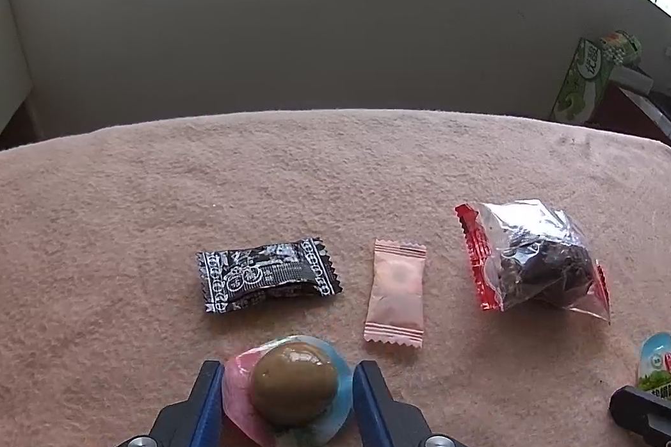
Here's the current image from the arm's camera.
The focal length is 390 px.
Query: Hey, how wide's the pink sachet in cm? Round it. Return JSON.
Result: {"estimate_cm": 2}
